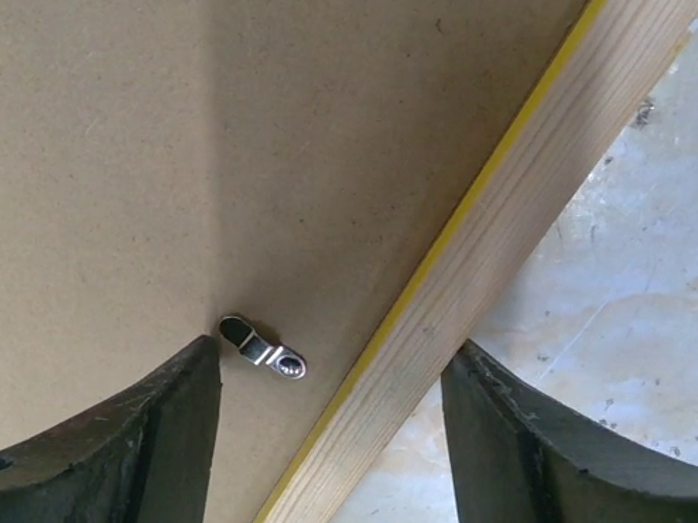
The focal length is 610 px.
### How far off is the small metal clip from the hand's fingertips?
roughly 18 millimetres

